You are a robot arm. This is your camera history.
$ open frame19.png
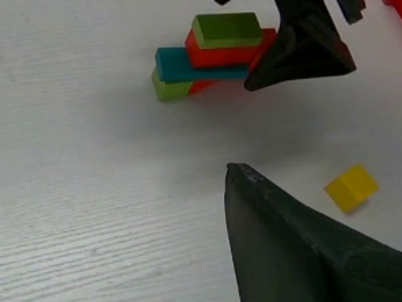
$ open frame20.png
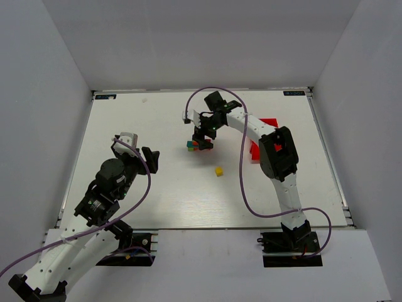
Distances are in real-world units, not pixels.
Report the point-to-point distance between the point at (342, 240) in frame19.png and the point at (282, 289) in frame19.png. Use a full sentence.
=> The straight-line distance between the point at (342, 240) in frame19.png and the point at (282, 289) in frame19.png is 1.4cm.
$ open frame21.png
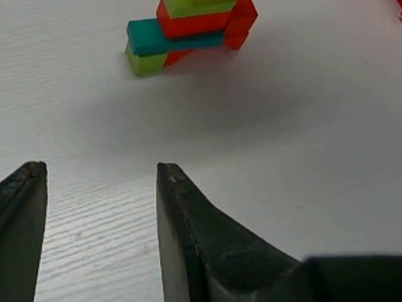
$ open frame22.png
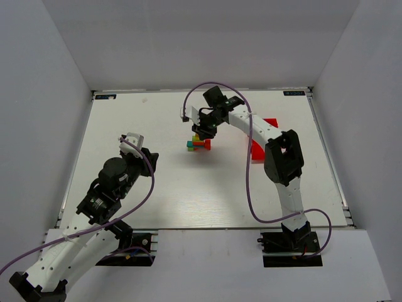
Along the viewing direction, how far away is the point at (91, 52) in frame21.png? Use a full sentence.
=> From the lens, the point at (91, 52) in frame21.png is about 43.2cm away.
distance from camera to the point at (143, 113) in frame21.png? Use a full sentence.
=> From the lens, the point at (143, 113) in frame21.png is about 42.2cm away.
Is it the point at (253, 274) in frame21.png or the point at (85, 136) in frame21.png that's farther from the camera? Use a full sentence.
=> From the camera's viewpoint, the farther of the point at (253, 274) in frame21.png and the point at (85, 136) in frame21.png is the point at (85, 136) in frame21.png.
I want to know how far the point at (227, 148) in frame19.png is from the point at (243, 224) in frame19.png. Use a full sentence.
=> The estimated distance from the point at (243, 224) in frame19.png to the point at (227, 148) in frame19.png is 32.1cm.
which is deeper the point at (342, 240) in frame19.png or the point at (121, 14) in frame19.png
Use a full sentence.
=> Of the pair the point at (342, 240) in frame19.png and the point at (121, 14) in frame19.png, the one farther out is the point at (121, 14) in frame19.png.
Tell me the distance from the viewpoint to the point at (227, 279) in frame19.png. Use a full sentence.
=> The camera is separated from the point at (227, 279) in frame19.png by 40.3cm.
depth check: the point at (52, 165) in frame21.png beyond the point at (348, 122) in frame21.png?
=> No
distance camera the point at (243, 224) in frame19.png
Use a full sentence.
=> From where the picture was taken, the point at (243, 224) in frame19.png is about 13.0cm away.
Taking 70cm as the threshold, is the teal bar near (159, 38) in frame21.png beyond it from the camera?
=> No
